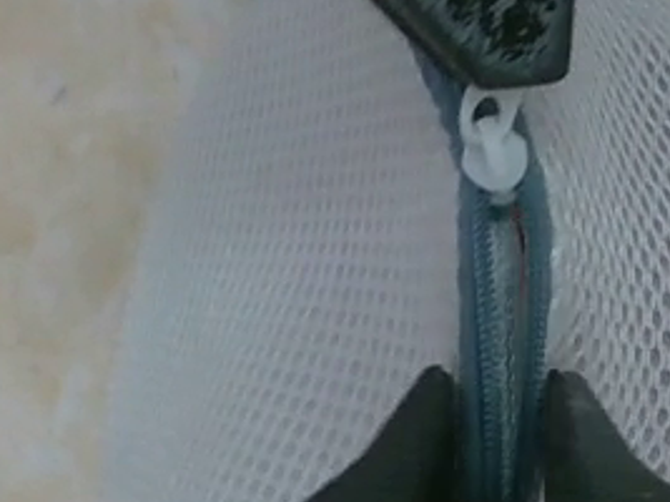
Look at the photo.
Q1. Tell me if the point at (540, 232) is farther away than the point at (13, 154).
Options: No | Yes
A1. No

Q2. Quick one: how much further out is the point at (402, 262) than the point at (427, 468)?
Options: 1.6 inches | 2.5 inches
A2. 2.5 inches

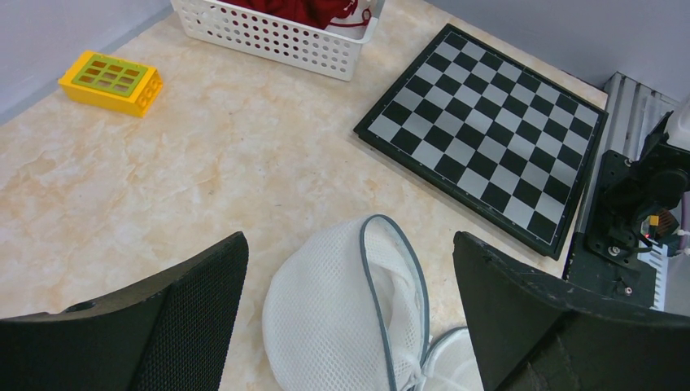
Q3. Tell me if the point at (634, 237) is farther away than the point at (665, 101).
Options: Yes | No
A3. No

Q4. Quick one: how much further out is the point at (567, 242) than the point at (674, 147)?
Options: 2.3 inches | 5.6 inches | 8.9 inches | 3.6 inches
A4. 3.6 inches

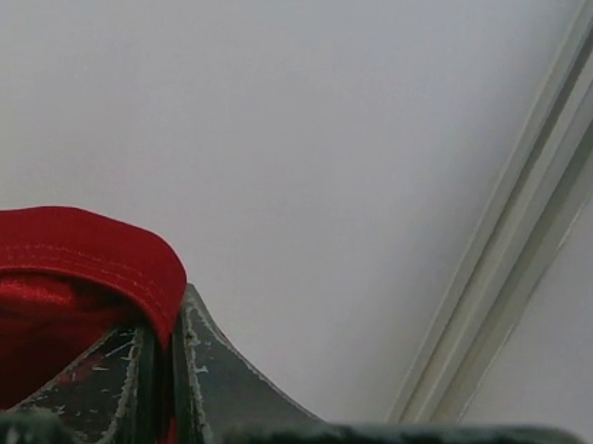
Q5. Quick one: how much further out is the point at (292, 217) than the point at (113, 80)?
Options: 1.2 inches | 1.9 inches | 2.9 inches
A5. 2.9 inches

